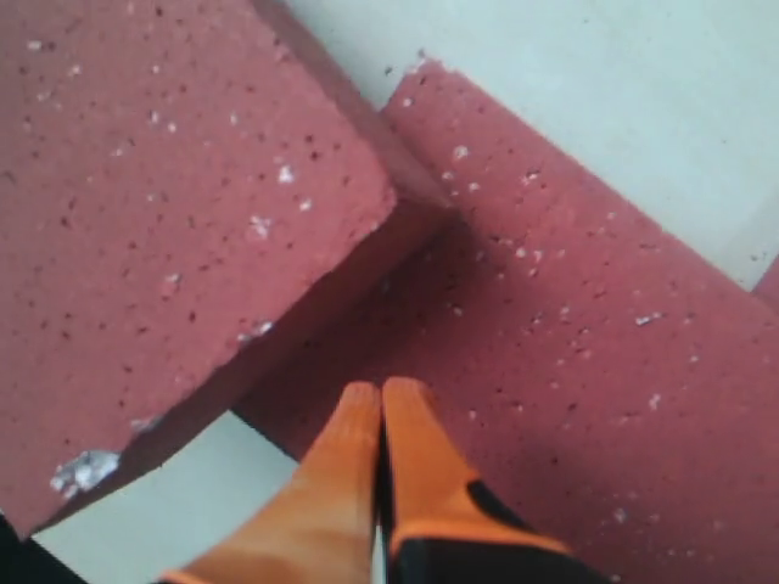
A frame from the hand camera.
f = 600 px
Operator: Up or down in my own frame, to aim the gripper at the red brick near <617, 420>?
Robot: Move the gripper down.
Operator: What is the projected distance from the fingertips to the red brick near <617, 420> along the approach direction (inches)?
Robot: 1.6 inches along the approach axis.
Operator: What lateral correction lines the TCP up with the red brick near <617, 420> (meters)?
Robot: It comes to 0.065 meters right.
